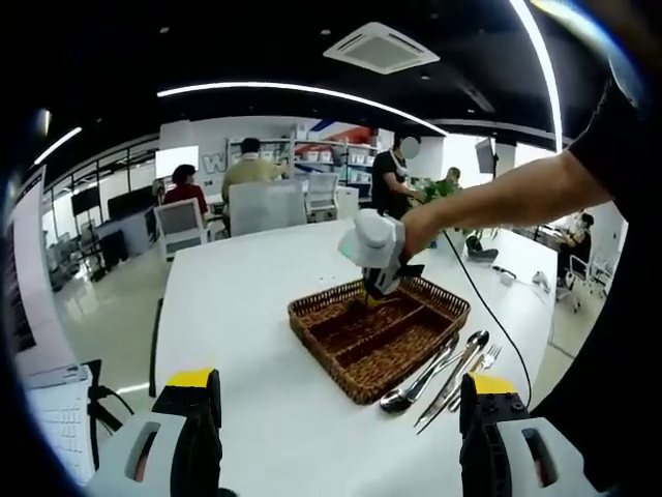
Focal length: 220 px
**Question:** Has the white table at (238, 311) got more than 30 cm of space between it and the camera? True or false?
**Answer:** true

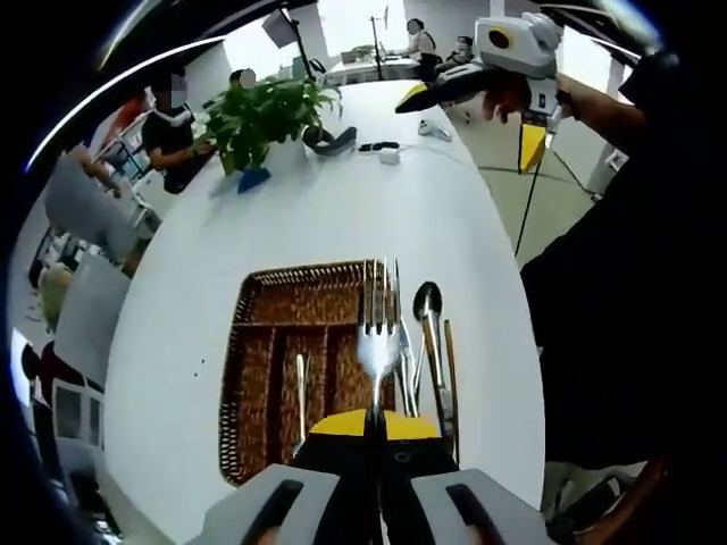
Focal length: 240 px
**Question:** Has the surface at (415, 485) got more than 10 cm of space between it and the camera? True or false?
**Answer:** false

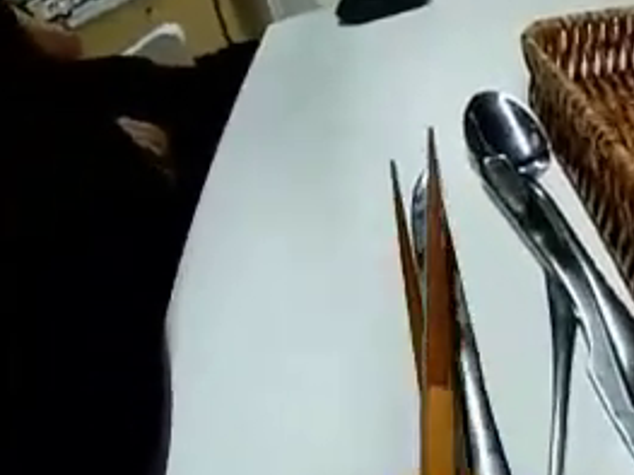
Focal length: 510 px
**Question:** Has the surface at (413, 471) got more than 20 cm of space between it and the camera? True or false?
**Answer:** false

